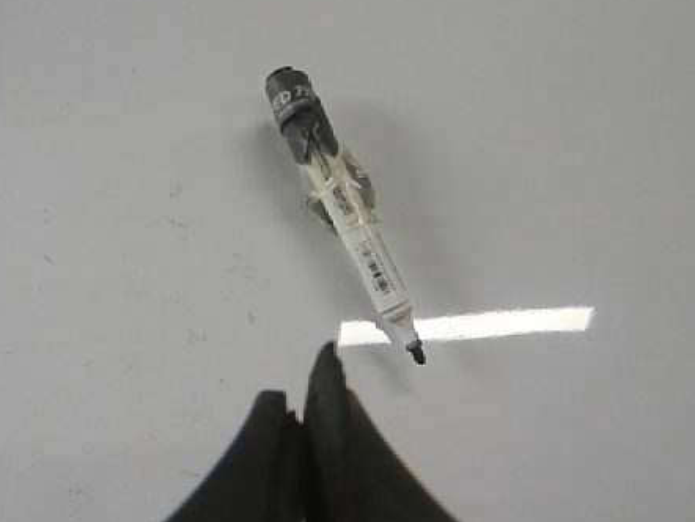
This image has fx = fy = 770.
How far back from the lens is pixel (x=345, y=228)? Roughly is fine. Looks like 32 centimetres.
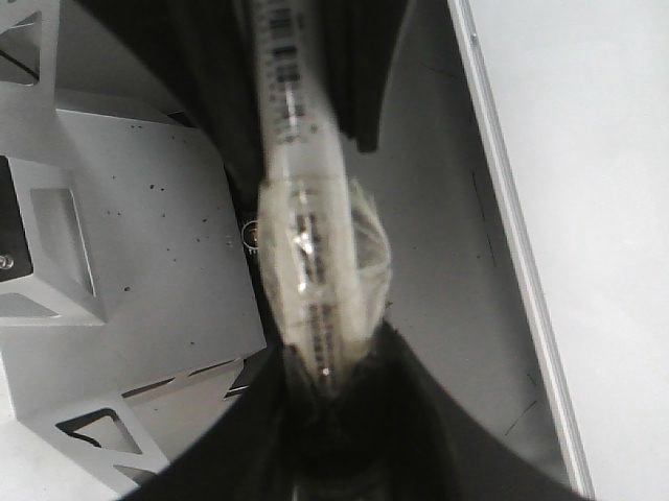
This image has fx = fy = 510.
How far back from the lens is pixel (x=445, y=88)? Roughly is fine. Looks like 106 centimetres.
